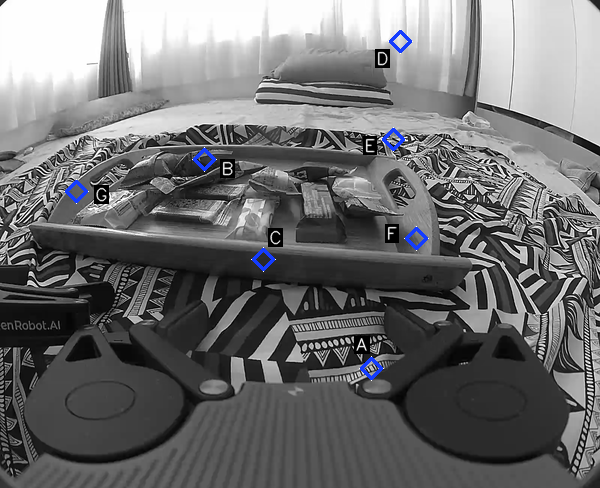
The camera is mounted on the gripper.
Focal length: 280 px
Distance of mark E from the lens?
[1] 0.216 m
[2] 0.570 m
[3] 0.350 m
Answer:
2
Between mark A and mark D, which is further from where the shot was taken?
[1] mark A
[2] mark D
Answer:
2
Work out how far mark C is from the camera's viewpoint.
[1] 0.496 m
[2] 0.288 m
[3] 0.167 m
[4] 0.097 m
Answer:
3
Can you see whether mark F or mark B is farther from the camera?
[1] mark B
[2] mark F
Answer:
1
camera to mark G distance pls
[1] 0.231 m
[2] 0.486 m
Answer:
1
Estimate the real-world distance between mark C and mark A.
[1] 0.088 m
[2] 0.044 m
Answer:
1
